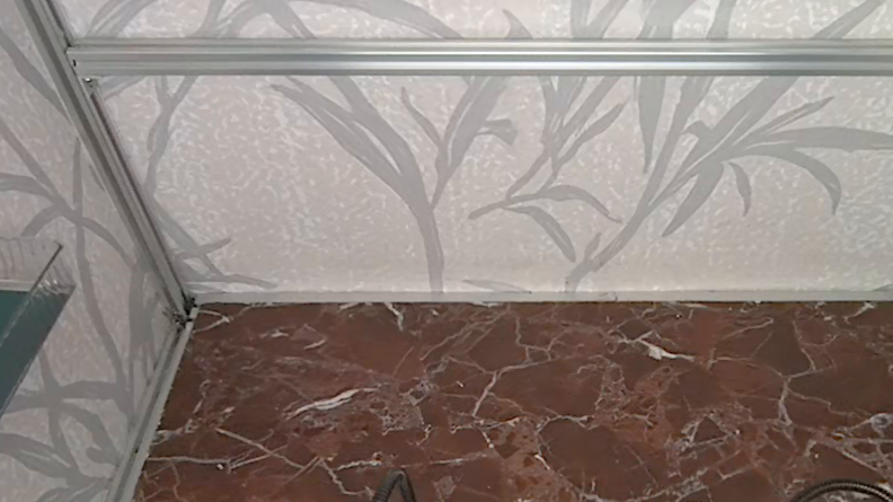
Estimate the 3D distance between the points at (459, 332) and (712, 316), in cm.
37.1
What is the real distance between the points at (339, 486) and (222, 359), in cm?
28.9
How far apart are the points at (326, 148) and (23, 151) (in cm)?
34.0
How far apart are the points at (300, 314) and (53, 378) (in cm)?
34.8
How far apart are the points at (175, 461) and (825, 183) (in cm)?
93.9
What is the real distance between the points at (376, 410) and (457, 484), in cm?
16.4
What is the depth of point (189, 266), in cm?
122.8
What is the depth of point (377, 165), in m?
1.105
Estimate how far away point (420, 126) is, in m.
1.067
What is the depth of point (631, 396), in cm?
112.7
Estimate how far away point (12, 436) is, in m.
0.907
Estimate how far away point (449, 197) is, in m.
1.147
